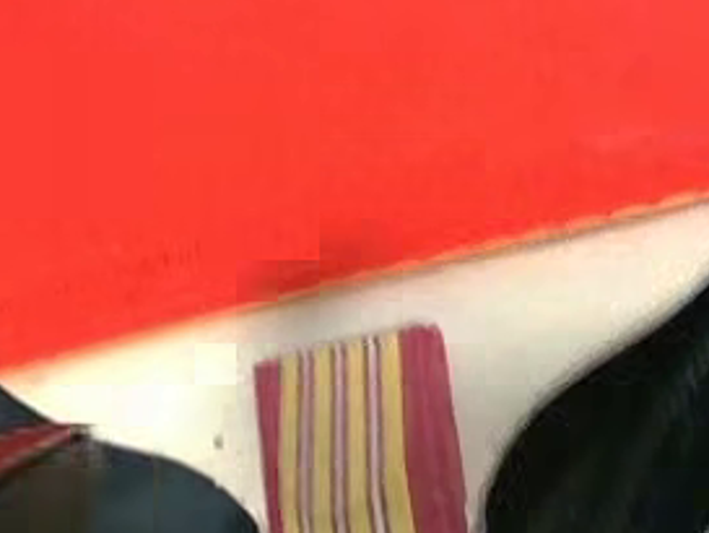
Q: i need the depth for the spot at pixel (315,344)
In centimeters, please.
A: 14.2cm
Q: Tell me if the spot at pixel (416,128) is beyond 30cm from the camera. (Y/N)
A: N
Q: Report the depth value at the spot at pixel (385,183). In centimeters, please.
A: 14.5cm
Q: Tell me how far into the scene the spot at pixel (24,334) sits, measured from the camera. In centimeters, please.
A: 15.8cm
Q: Compute the norm of the vector from the spot at pixel (211,27) to the spot at pixel (32,378). In centimeters, please.
A: 6.1cm
Q: How far is the spot at pixel (32,378) from where the picture was taken (centimeters)?
A: 15.7cm
Q: How far away does the spot at pixel (596,497) sit from the point where this was shot (centimeters)?
A: 15.3cm
